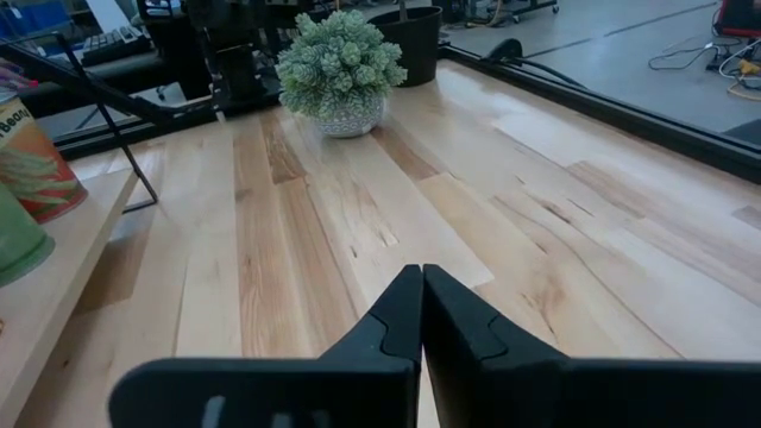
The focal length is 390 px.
distance, fingertips to the can located at column 38, row 177: 38.0 cm
